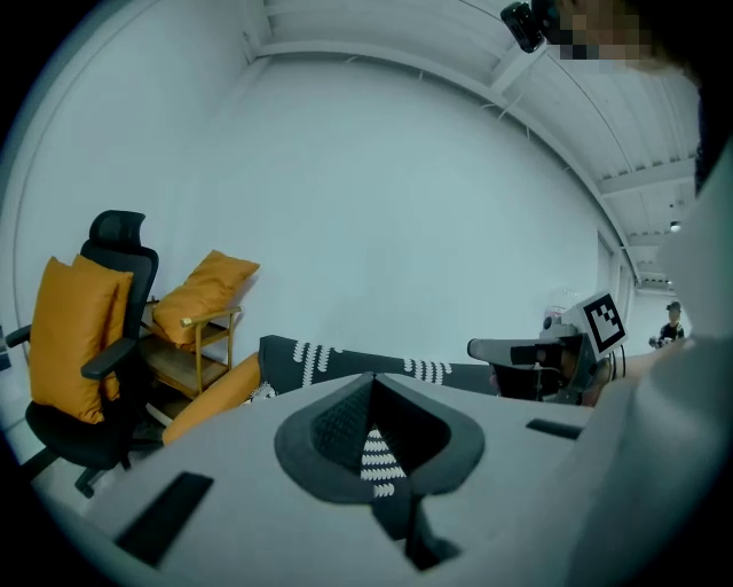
Operator: Give me the range from the camera to pixel (522, 300).
Robot: 39.0 in
Operator: Give me the range from the camera to the blanket seen at (344, 357).
Robot: 33.0 in
Operator: Give me the range from the camera to pixel (293, 153).
Robot: 30.2 in
Operator: Give me the range from the camera to pixel (344, 175).
Robot: 32.0 in
